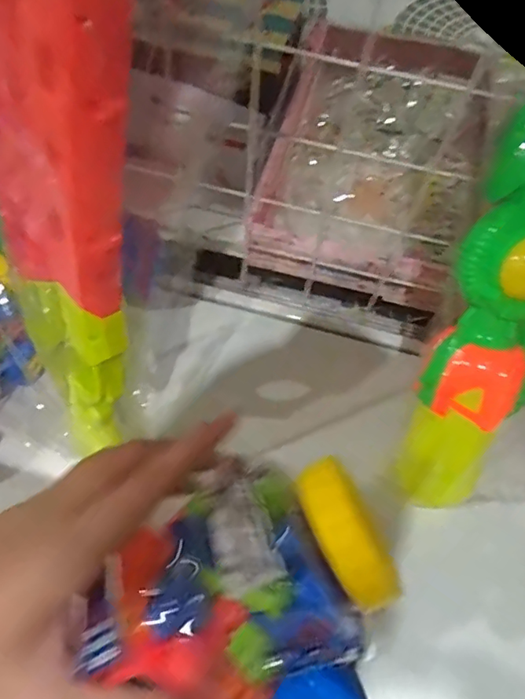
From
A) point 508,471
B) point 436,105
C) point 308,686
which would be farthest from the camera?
point 436,105

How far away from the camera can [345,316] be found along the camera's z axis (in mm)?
512

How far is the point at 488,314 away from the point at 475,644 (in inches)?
9.32

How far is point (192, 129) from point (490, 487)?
41.9 cm

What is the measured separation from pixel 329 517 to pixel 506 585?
0.259 m

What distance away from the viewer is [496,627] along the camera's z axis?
380 millimetres

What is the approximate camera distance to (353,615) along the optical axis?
8.76 inches

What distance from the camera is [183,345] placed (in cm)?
46.0

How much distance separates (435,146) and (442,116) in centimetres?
3.1

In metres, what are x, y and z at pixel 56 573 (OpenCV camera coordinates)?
(-0.071, 0.077, 0.183)

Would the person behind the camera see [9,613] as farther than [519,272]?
No

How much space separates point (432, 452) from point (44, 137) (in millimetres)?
297

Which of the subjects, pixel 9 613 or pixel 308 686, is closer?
pixel 9 613

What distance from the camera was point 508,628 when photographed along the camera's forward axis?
380 mm

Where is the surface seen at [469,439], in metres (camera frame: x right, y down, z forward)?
(0.135, 0.059, 0.347)

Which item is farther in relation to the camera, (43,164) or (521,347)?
(521,347)

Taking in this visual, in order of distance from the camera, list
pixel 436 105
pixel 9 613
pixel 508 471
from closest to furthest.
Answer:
pixel 9 613, pixel 508 471, pixel 436 105

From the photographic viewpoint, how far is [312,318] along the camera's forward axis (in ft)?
1.615

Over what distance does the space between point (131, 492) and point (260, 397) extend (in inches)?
10.02

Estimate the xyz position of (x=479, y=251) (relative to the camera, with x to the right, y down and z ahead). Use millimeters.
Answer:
(124, -56, 303)

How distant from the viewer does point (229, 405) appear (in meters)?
0.442

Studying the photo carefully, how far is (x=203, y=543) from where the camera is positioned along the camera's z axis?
0.211m

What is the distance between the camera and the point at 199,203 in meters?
0.522
